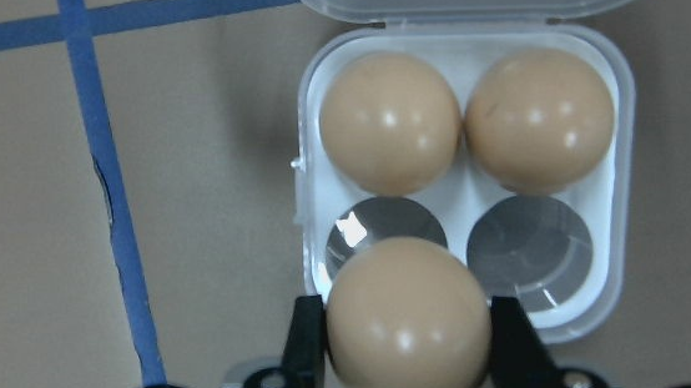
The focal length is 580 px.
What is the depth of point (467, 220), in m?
0.19
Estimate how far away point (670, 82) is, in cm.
20.9
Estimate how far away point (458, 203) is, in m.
0.19
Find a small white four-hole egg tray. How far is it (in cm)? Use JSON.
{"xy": [465, 50], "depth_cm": 17.6}
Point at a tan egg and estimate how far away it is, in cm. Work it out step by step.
Location: (408, 323)
Edges: (327, 329), (490, 329)
Apparent span = 490 − 327 = 163 px
Actual span ≈ 3.9 cm
Depth = focal length × actual span / apparent span = 580 × 3.9 / 163 = 13.9 cm
